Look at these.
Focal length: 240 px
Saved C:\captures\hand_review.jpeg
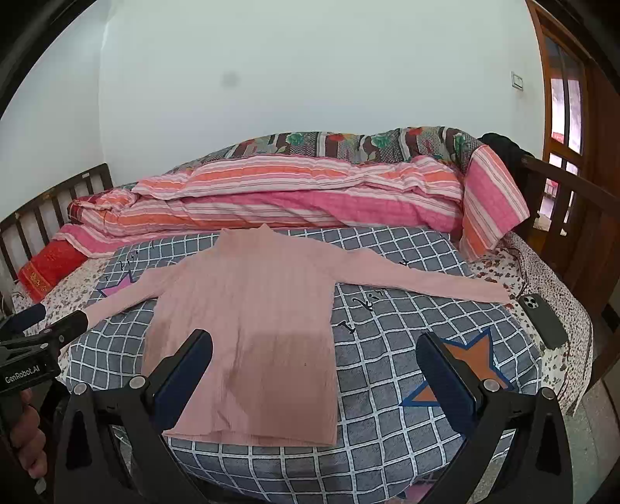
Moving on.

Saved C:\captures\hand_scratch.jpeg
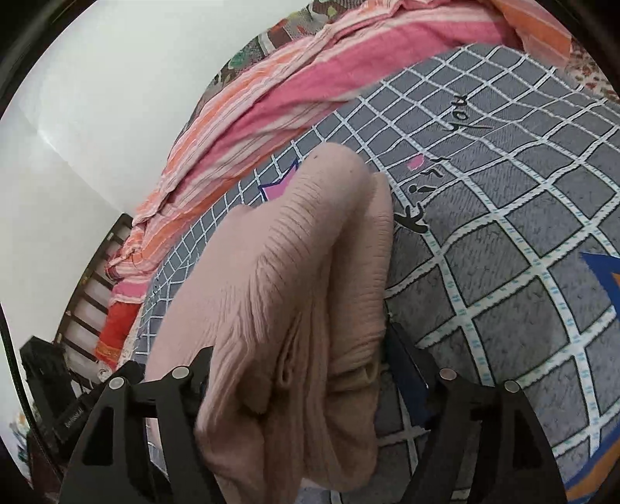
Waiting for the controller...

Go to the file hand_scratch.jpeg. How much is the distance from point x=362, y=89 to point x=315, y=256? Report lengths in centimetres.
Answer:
33.3cm.
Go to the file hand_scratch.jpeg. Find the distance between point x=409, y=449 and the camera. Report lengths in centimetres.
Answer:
7.1cm.
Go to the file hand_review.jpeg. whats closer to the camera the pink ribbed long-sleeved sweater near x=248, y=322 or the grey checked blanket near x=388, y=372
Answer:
The grey checked blanket.
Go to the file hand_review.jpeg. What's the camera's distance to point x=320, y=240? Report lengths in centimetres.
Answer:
59.8cm.
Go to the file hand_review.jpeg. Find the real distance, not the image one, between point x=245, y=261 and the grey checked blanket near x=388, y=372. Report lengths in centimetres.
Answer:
39.1cm.
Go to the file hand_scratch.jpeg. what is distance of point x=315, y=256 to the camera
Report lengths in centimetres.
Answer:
9.7cm.
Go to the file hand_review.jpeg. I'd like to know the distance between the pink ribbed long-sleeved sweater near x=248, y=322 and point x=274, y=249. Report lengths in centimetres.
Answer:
23.7cm.
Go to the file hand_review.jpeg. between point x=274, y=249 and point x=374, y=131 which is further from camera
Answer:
Point x=374, y=131.
